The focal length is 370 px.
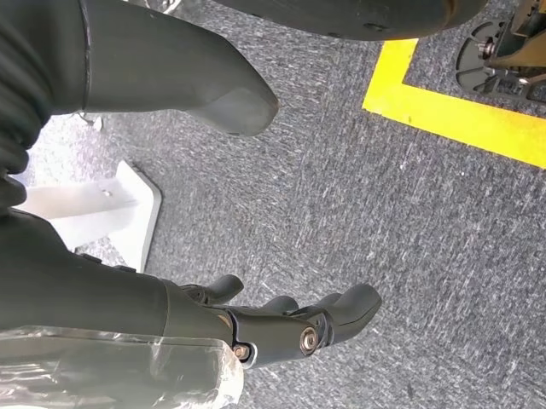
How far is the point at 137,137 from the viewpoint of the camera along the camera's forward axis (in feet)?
1.49

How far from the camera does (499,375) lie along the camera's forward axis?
0.24 m

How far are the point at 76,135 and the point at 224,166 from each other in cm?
29.1

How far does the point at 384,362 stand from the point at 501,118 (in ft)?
0.65

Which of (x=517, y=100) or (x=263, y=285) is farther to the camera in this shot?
(x=263, y=285)

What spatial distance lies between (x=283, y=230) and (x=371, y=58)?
16.2cm

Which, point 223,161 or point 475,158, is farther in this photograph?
point 223,161

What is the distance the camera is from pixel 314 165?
1.041 ft

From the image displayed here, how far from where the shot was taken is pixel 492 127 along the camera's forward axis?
0.24m

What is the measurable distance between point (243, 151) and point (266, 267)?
0.12 meters

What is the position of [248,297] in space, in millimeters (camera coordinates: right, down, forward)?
(-24, 93, 363)

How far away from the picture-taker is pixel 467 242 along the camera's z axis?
25.2cm

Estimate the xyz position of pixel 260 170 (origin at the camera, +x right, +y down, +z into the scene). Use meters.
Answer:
(-0.011, -0.032, 0.350)

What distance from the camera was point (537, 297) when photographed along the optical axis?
23.0cm

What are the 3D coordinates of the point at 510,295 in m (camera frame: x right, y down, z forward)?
(0.158, 0.060, 0.239)

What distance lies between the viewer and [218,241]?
1.261ft

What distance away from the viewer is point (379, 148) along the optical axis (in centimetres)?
28.4

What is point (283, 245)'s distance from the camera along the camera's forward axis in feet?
1.11

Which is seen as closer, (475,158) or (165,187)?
(475,158)

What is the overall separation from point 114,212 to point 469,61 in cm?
37.6

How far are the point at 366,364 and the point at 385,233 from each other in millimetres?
109
